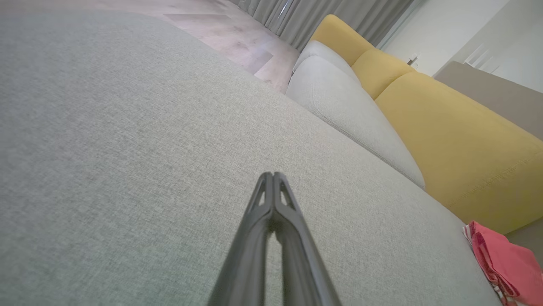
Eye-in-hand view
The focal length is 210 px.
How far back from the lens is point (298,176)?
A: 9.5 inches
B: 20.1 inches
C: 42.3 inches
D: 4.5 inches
A
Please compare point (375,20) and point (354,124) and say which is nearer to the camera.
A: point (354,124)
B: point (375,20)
A
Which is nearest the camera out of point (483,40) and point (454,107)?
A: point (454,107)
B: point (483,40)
A
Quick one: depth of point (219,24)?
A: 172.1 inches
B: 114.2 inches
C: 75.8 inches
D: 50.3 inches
C
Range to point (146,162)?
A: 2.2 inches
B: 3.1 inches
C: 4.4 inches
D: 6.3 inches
D
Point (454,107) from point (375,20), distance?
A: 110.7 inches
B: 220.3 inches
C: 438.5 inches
A
